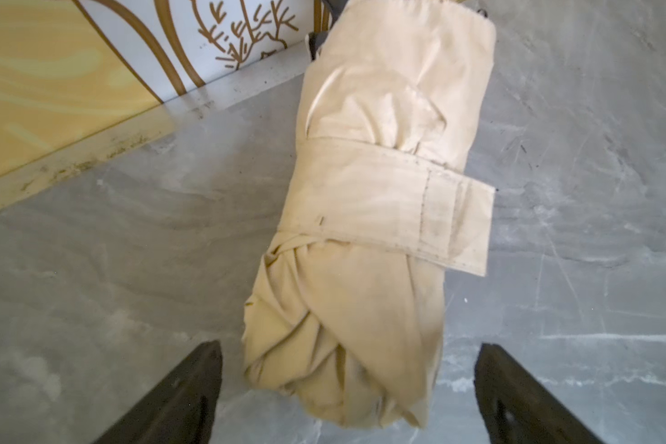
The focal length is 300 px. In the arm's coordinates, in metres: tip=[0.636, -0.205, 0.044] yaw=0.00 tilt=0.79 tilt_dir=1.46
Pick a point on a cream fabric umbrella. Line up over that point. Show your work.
Cream fabric umbrella: pixel (385, 217)
Where the gripper would land: (344, 360)
Offset right in the image ≈ 0.010 m
Offset up in the image ≈ 0.039 m
Image right, in the arm's axes = (cos(yaw), sin(yaw)) = (cos(0.00), sin(0.00)) = (1.000, 0.000)
Image up, in the arm's axes = (-sin(yaw), cos(yaw)) = (0.000, 1.000)
Move = offset right * image right + offset up * image up = 0.010 * (1.000, 0.000) + 0.039 * (0.000, 1.000) = (0.010, 0.039) m
Goal = tip + move = (0.636, -0.205) + (0.010, 0.039) = (0.646, -0.166) m
Length of the move = sqrt(0.010^2 + 0.039^2) = 0.040 m
Lined up already (within 0.02 m)? 0.040 >= 0.02, so no
